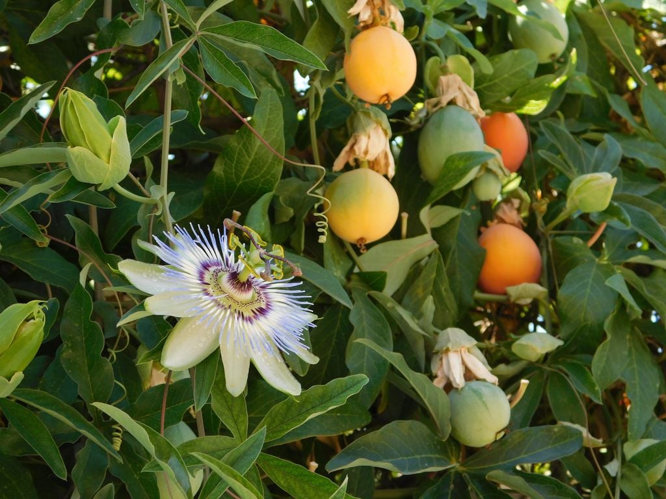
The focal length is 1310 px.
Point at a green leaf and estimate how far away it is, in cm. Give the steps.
Position in the image: (246, 164)
Edge pixels: (214, 225), (278, 99)
Span in pixels = sqrt((278 - 214)^2 + (225 - 99)^2) = 141 px
True span ≈ 8.1 cm
Distance from the camera = focal length * true span / span in pixels = 1310 * 8.1 / 141 = 75.3 cm
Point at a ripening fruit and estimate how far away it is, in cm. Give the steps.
Position in the image: (447, 139)
Edge pixels: (421, 170), (470, 114)
Span in pixels = sqrt((470 - 421)^2 + (170 - 114)^2) = 74 px
True span ≈ 4.6 cm
Distance from the camera = focal length * true span / span in pixels = 1310 * 4.6 / 74 = 81.4 cm
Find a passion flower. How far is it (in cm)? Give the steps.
Position in the image: (224, 308)
Edge pixels: (140, 245), (315, 362)
Span in pixels = sqrt((315 - 140)^2 + (362 - 245)^2) = 211 px
True span ≈ 10.2 cm
Distance from the camera = focal length * true span / span in pixels = 1310 * 10.2 / 211 = 63.3 cm
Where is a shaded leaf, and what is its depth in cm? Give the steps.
Position in the image: (395, 449)
Edge pixels: (326, 464), (446, 448)
Span in pixels = sqrt((446 - 326)^2 + (464 - 448)^2) = 121 px
True span ≈ 6.7 cm
Distance from the camera = focal length * true span / span in pixels = 1310 * 6.7 / 121 = 72.5 cm
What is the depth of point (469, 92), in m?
0.826
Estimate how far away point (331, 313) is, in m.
0.779
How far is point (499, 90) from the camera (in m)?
0.856
